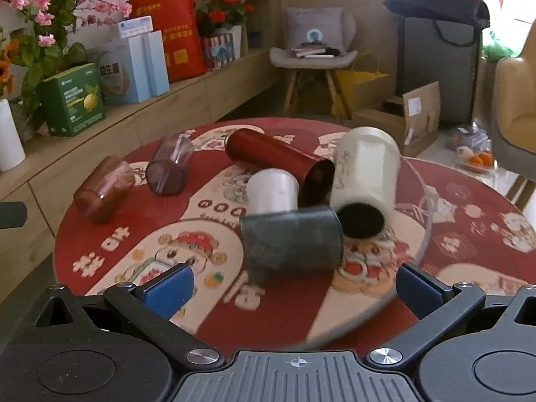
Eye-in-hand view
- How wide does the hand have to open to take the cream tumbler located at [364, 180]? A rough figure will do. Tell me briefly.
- To grasp the cream tumbler located at [364, 180], the gripper must open about 72 mm.
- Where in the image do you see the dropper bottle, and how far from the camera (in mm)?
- I can't find the dropper bottle in this picture.
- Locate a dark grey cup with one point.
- [293, 240]
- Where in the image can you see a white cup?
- [272, 190]
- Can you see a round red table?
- Yes
